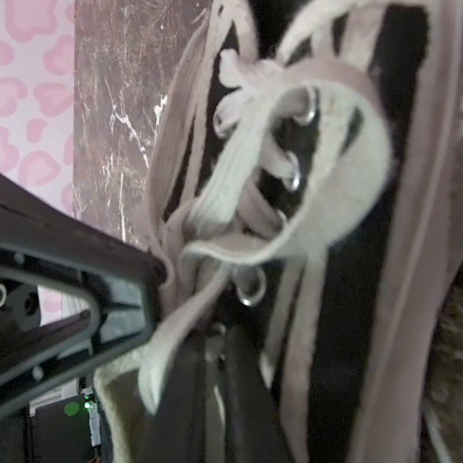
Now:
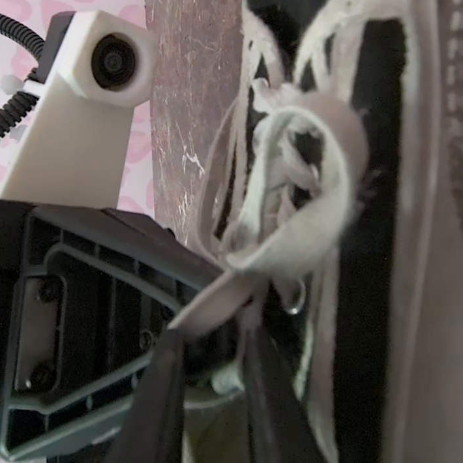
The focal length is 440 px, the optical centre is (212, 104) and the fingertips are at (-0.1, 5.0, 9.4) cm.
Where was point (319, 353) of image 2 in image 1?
[296, 354]
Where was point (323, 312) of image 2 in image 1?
[301, 313]
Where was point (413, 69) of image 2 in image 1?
[431, 64]
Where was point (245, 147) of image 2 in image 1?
[205, 121]
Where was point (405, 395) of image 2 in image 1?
[374, 394]
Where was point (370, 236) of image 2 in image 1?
[364, 237]
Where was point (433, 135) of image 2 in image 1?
[442, 135]
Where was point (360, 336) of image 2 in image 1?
[341, 339]
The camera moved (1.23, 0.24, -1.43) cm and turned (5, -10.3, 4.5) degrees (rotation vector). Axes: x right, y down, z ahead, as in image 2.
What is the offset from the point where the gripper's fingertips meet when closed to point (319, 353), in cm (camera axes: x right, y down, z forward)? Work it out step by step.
Same point in image 1: (296, 354)
Lens distortion: small
With the camera's turn undone = (296, 354) rotated by (-5, 10.3, -4.5) degrees = (413, 413)
Shift in x = 413 - 319 = 94 px
Pixels from centre = 413 - 212 = 201 px
Depth = (focal length × move right - pixels from centre × move ahead) / shift = (440 × 1.23 - 201 × (-1.43)) / 94 = (541.2 - (-287.43)) / 94 = 828.63 / 94 = 8.8 cm
Right of the camera ≈ 2.1 cm
Down from the camera ≈ 4.7 cm
From the fingertips = (right, down, depth) - fingertips = (2.1, 4.7, 8.8) - (-0.1, 5.0, 9.4) = (2.2, -0.3, -0.6) cm
Between the fingers? maybe
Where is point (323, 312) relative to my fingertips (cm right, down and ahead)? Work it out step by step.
Same point in image 1: (301, 313)
Lens distortion: small
With the camera's turn undone = (301, 313) rotated by (-5, 10.3, -4.5) degrees = (414, 365)
Shift in x = 414 - 323 = 91 px
Pixels from centre = 414 - 212 = 202 px
Depth = (focal length × move right - pixels from centre × move ahead) / shift = (440 × 1.23 - 202 × (-1.43)) / 91 = (541.2 - (-288.86)) / 91 = 830.06 / 91 = 9.1 cm
Right of the camera ≈ 2.3 cm
Down from the camera ≈ 4.1 cm
From the fingertips = (right, down, depth) - fingertips = (2.3, 4.1, 9.1) - (-0.1, 5.0, 9.4) = (2.4, -0.9, -0.3) cm
Between the fingers? maybe
